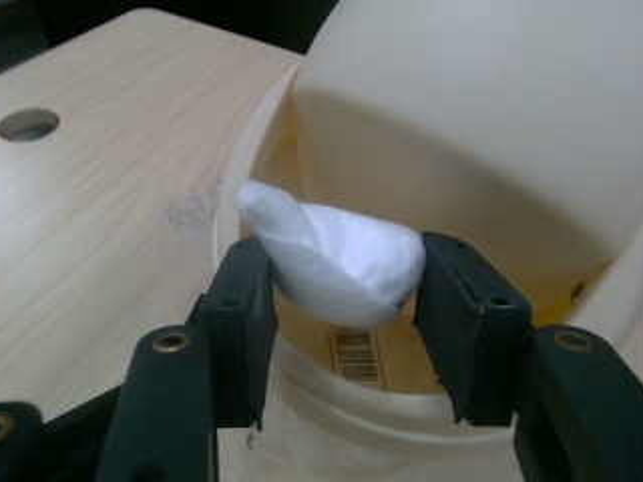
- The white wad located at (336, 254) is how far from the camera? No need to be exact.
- 9cm
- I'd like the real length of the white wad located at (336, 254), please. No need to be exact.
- 4cm
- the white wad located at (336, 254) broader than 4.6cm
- no
